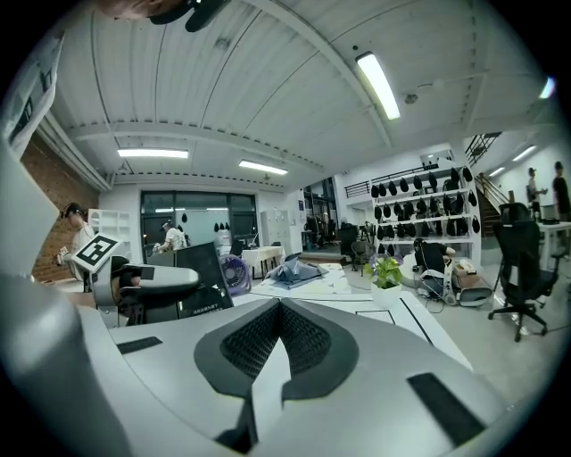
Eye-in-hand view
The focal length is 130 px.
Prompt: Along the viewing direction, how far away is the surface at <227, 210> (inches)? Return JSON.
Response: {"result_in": 167.1}

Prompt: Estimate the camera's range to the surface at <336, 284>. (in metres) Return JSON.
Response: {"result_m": 0.860}

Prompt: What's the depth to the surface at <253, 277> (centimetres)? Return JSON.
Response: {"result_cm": 314.4}

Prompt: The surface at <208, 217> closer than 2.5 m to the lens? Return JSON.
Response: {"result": false}

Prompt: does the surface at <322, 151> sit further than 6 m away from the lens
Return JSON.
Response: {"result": false}

